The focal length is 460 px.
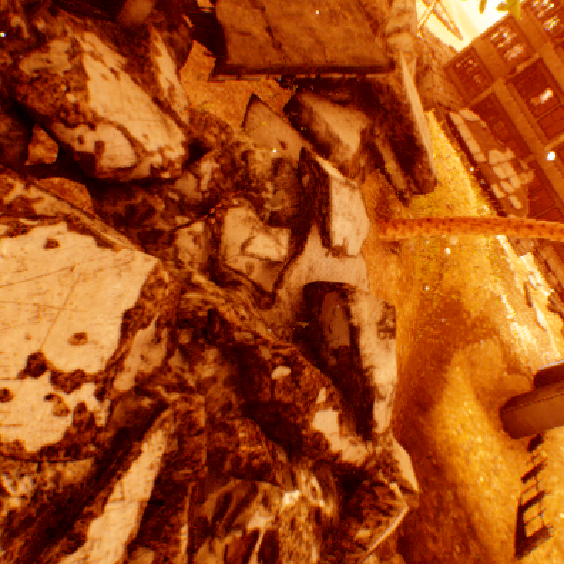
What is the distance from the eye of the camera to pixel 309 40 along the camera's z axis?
8.23m

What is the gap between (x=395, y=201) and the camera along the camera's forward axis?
1095 centimetres

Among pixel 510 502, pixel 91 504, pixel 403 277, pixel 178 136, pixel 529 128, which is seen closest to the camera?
pixel 91 504

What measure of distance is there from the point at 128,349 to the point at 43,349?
1.93ft

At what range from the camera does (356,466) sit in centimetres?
539

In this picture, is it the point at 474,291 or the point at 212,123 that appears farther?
the point at 474,291

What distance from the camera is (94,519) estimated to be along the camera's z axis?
11.2 ft

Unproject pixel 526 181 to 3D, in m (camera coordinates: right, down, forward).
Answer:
(14.28, -5.86, 25.13)

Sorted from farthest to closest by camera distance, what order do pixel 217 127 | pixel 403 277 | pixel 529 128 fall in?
pixel 529 128
pixel 403 277
pixel 217 127

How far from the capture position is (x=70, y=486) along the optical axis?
3.50 meters

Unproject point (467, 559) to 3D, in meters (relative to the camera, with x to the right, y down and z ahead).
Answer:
(4.75, 6.99, 11.39)

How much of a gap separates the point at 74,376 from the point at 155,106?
12.6 feet

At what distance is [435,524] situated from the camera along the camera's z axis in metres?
11.0

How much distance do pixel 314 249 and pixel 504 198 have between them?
21.2 m

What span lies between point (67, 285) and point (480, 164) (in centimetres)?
2484

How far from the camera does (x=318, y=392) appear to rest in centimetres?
464

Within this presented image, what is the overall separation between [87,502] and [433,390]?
1297 cm

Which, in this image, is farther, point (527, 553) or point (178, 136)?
point (527, 553)

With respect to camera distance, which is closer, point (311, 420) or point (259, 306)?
point (311, 420)

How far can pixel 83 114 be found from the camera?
461 cm

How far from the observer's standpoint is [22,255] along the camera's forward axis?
11.9 ft

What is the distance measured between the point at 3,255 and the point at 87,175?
2.01 metres

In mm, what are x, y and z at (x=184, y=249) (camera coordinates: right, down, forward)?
(-1114, -386, 5455)
